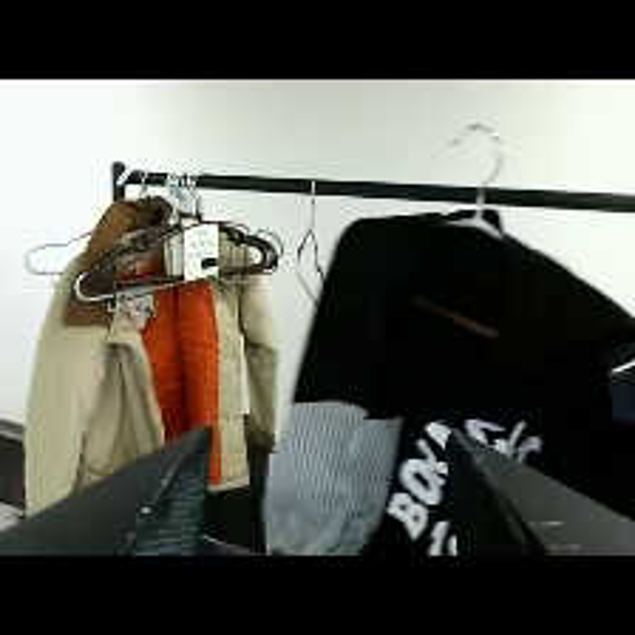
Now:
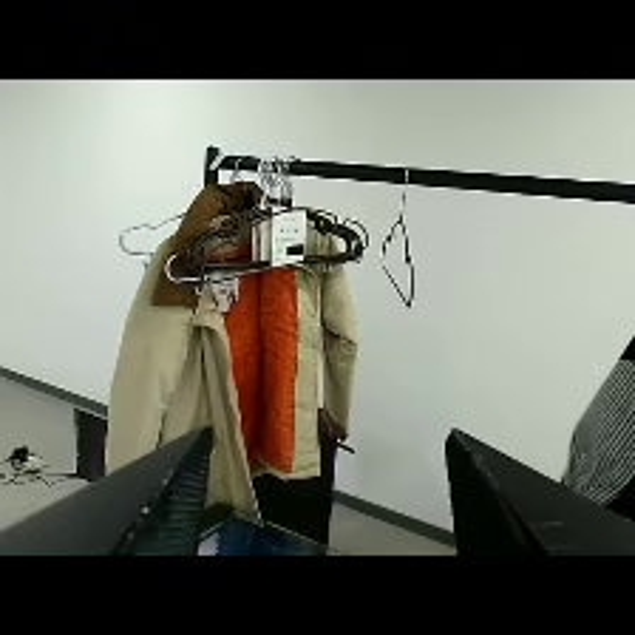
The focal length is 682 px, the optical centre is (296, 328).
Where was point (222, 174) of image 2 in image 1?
[129, 189]
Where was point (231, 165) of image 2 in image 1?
[137, 181]
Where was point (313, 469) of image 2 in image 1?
[241, 478]
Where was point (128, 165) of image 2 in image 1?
[32, 184]
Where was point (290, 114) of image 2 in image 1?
[196, 127]
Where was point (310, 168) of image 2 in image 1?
[218, 182]
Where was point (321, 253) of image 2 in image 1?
[236, 265]
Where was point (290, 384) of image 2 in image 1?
[213, 395]
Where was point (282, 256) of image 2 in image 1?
[196, 270]
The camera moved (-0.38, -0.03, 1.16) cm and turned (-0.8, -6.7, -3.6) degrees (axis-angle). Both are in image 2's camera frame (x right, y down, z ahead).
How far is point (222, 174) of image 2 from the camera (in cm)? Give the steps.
In image 1: (129, 189)
Lens distortion: small
Without the rotation = (129, 189) rotated by (0.8, 6.7, 3.6) degrees = (220, 174)
Shift in x = 220 - 222 = -2 px, too small to triangulate
Depth: about 117.5 cm
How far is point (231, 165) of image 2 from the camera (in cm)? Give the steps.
In image 1: (137, 181)
Lens distortion: small
Without the rotation = (137, 181) rotated by (0.8, 6.7, 3.6) degrees = (228, 167)
Shift in x = 228 - 231 = -3 px, too small to triangulate
Depth: about 114.7 cm
